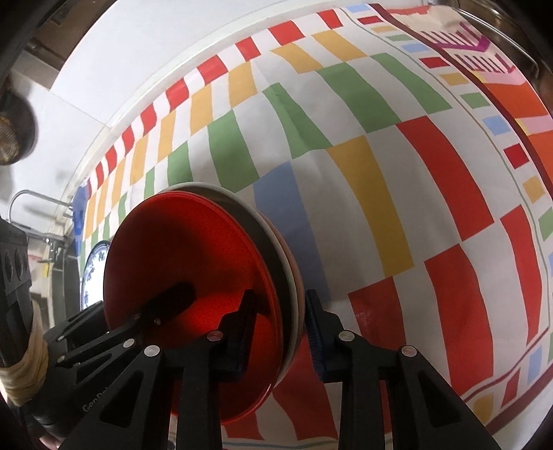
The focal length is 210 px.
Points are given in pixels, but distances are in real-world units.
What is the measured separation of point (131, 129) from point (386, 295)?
477 mm

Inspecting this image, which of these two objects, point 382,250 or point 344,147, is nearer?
point 382,250

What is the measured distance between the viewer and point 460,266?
109 mm

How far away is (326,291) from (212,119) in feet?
0.76

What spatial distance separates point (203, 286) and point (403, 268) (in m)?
0.14

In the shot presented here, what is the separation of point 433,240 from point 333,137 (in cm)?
11.4

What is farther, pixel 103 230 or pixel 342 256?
pixel 103 230

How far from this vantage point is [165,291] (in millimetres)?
128

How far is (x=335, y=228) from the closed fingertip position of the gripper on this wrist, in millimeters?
61

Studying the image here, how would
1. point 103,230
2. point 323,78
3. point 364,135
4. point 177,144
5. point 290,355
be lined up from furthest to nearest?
point 103,230
point 177,144
point 323,78
point 364,135
point 290,355

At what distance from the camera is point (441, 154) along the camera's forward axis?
0.415 ft

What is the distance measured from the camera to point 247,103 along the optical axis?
208 mm

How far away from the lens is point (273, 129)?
0.18 meters

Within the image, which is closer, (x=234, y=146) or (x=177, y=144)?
(x=234, y=146)

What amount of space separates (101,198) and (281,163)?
1.315 ft

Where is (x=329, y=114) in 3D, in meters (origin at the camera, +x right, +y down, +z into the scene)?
(0.047, -0.113, 0.168)

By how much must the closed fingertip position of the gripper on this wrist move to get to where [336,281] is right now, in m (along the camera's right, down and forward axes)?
(0.038, -0.007, 0.010)

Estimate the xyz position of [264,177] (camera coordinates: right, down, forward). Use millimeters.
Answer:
(-12, -52, 177)

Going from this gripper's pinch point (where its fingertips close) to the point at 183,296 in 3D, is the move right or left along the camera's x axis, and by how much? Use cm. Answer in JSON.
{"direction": "left", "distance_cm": 6.6}

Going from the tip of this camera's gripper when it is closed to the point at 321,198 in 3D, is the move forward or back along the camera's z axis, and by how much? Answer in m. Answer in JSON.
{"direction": "forward", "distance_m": 0.026}

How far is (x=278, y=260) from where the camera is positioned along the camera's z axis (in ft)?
0.29

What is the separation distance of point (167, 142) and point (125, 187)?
10.8 centimetres

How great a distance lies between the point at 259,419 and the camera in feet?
0.43

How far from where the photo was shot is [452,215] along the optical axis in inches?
4.60

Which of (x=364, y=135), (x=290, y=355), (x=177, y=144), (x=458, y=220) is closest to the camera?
(x=290, y=355)

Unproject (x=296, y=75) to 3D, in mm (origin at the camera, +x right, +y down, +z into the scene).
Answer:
(21, -188, 195)

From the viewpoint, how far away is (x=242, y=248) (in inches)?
4.60
